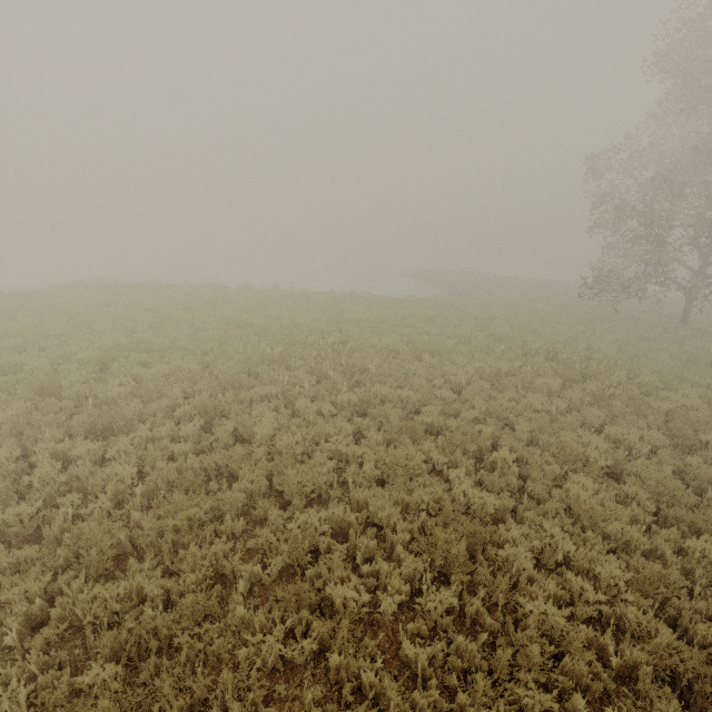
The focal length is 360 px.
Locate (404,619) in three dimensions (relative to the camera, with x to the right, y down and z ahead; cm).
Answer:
(64, 350, 474)

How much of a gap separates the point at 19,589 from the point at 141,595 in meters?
1.34

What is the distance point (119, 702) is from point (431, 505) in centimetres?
479

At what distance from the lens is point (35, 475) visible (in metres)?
6.27

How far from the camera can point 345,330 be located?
14.9 meters

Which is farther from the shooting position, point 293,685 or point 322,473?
point 322,473

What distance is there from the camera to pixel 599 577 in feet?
16.8

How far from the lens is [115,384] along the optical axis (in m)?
9.04

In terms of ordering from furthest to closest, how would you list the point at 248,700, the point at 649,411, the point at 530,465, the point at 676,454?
the point at 649,411 → the point at 676,454 → the point at 530,465 → the point at 248,700

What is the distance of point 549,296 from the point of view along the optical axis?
29641 millimetres

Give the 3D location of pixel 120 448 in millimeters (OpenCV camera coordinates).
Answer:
(-4547, 1795, 6879)

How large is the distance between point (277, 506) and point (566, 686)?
4.35 meters

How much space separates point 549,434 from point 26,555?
10.4 metres

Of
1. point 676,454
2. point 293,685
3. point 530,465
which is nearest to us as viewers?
point 293,685

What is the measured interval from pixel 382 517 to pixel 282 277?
91.0 ft

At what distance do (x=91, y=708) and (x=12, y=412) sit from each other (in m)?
6.51

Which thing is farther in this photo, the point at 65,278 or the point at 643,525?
the point at 65,278

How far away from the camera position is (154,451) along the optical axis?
6828 mm

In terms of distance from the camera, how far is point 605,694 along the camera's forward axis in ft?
13.6

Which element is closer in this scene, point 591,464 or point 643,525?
point 643,525

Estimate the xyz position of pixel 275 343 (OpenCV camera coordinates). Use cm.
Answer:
(-299, -47, 1318)

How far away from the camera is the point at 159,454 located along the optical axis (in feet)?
22.2
